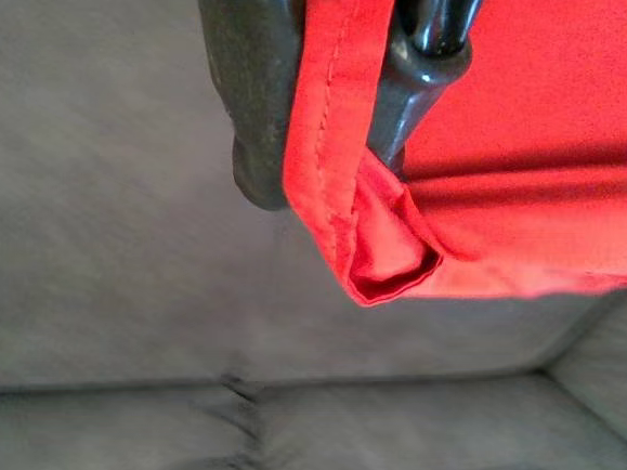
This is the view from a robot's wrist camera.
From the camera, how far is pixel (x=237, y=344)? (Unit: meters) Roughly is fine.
~0.53 meters
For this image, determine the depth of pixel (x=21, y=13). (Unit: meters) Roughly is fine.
~0.26 meters
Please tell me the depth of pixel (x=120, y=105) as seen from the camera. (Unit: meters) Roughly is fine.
~0.30 meters
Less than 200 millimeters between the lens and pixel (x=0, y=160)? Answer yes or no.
no
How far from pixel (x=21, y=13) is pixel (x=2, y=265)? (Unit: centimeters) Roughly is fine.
~21 centimeters
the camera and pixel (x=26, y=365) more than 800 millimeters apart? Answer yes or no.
no
